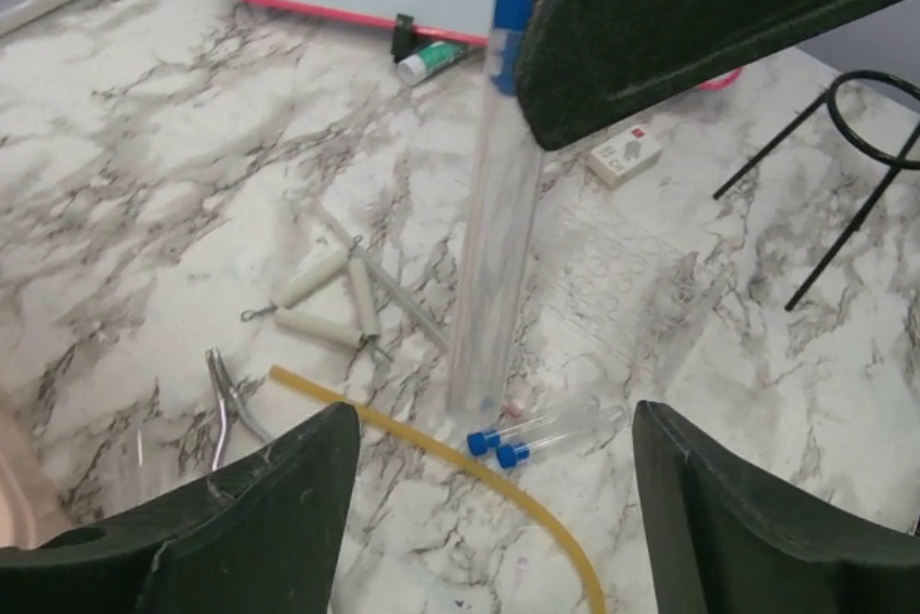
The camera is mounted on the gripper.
**A gripper sweeps horizontally across the image from the right edge to the left edge. Which does it pass first, the amber rubber tube at (281, 373) or the blue cap at (513, 454)?**
the blue cap

**Which direction, right or left, in the image should the amber rubber tube at (281, 373) be carried to place it onto the blue cap at (513, 454)?**
right

